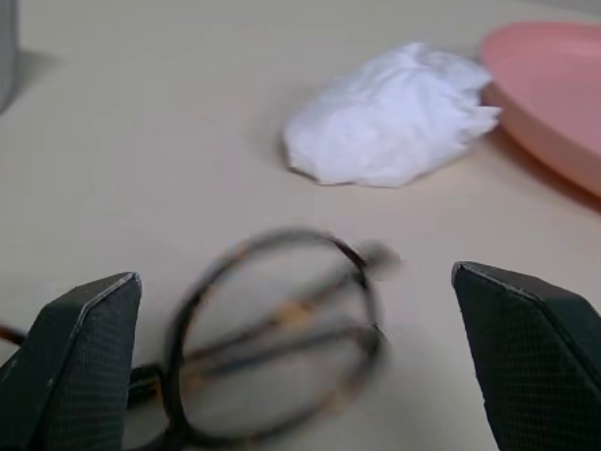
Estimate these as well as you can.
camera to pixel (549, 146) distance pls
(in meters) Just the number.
0.241
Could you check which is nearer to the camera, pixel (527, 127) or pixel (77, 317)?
pixel (77, 317)
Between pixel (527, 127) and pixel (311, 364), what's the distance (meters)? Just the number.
0.163
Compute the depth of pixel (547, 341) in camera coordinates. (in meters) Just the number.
0.074
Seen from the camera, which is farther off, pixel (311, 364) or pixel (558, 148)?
pixel (558, 148)
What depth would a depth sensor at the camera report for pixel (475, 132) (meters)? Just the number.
0.231
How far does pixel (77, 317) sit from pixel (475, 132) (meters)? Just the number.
0.197
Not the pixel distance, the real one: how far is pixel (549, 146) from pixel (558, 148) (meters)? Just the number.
0.004
